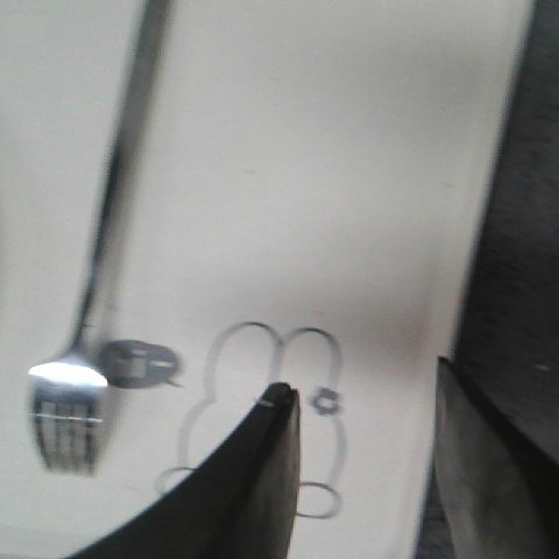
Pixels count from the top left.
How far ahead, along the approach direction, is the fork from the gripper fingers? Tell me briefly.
To be level with the fork, the gripper must still advance 73 millimeters.
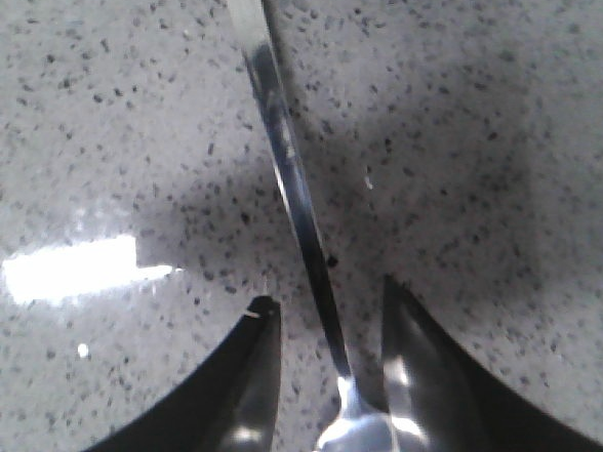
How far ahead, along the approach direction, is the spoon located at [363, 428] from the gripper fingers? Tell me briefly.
To be level with the spoon located at [363, 428], the gripper must still advance 18 millimeters.
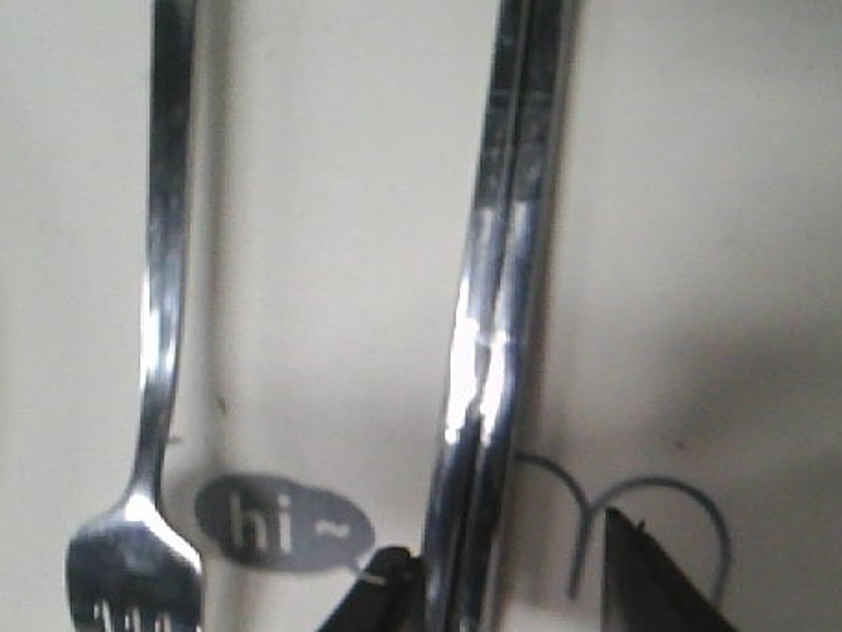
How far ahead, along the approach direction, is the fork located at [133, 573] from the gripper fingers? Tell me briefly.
To be level with the fork located at [133, 573], the gripper must still advance 26 millimeters.
